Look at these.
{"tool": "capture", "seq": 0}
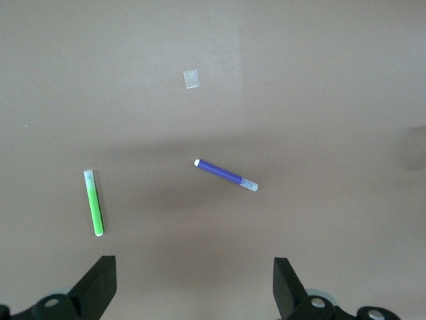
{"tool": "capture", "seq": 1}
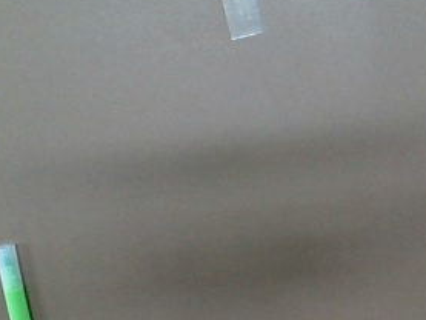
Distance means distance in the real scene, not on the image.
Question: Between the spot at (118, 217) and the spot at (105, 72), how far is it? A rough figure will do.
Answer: Around 0.11 metres.

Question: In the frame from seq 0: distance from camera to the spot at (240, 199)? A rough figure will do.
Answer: Around 0.53 metres.

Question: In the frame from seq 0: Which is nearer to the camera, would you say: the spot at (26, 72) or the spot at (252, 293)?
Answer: The spot at (26, 72).

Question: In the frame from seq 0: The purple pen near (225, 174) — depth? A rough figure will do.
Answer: Around 0.51 metres.

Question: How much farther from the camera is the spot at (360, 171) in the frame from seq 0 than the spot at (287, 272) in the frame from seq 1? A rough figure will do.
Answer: 0.08 metres.

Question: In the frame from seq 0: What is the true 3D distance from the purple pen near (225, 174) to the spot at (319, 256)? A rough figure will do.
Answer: Around 0.29 metres.

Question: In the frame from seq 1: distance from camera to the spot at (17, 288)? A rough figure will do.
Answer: Around 0.48 metres.

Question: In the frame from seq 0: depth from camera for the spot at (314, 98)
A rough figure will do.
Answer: Around 0.50 metres.

